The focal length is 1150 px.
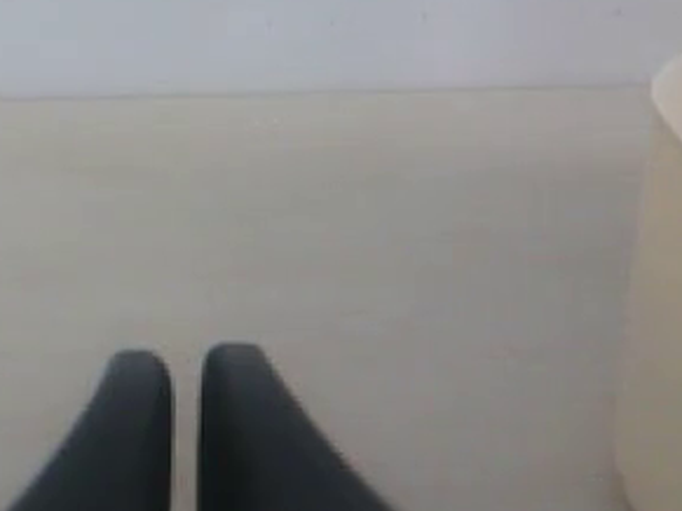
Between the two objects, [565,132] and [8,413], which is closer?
[8,413]

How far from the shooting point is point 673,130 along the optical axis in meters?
0.330

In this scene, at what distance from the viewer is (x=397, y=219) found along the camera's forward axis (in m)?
0.571

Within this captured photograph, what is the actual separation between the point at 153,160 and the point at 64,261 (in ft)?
0.361

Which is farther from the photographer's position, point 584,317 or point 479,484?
point 584,317

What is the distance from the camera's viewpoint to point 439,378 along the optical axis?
1.522ft

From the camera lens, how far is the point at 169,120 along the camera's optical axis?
65.9 centimetres

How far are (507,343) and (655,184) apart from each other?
14.9 centimetres

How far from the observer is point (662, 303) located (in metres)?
0.354

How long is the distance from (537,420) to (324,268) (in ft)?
0.411

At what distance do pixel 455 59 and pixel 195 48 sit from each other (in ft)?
0.512

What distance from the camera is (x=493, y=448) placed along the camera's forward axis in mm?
431

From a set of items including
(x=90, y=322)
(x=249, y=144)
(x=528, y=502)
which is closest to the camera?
(x=528, y=502)

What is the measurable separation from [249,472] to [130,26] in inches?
23.63

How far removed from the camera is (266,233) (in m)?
0.554

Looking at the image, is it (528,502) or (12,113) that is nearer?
(528,502)

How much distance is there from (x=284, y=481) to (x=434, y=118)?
59.4cm

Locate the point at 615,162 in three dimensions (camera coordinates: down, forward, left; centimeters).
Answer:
(-5.0, 63.3, -14.3)

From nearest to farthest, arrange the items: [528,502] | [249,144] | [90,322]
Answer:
[528,502]
[90,322]
[249,144]

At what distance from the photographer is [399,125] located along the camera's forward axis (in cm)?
66.5

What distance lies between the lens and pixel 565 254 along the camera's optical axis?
1.803 feet

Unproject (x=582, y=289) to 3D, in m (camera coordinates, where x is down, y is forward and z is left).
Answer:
(0.014, 0.523, -0.103)

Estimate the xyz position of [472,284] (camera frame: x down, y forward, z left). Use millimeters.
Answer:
(12, 520, -57)
